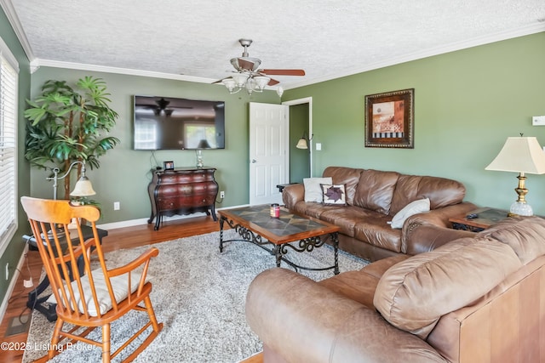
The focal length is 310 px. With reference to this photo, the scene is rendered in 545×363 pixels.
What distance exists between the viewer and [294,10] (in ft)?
8.46

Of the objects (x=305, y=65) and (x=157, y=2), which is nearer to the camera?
(x=157, y=2)

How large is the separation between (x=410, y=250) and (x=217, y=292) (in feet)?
5.25

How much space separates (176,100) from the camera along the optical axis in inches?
197

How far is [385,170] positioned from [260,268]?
7.60 feet

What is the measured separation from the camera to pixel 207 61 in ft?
13.8

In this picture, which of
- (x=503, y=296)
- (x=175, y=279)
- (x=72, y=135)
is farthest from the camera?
(x=72, y=135)

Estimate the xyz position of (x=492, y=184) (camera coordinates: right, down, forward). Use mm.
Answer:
(2318, 36, 3277)

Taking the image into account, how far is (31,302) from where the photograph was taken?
7.80ft

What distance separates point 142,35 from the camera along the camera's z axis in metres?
3.18

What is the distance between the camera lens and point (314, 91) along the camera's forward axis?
545cm

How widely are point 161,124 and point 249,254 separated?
2658mm

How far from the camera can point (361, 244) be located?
336 cm

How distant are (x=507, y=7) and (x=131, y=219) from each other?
5.18 meters

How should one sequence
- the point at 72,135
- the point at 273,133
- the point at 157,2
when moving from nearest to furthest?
the point at 157,2
the point at 72,135
the point at 273,133

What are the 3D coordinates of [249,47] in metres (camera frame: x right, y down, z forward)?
(-0.27, -1.53, 3.54)

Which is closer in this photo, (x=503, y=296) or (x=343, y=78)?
(x=503, y=296)

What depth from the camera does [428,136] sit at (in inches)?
150

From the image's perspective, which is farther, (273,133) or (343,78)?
(273,133)

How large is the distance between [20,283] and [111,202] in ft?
6.50

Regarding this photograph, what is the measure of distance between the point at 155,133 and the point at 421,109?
381 cm

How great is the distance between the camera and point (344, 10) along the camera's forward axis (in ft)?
8.44

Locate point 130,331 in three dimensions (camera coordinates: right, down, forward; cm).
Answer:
(-95, 101, 209)
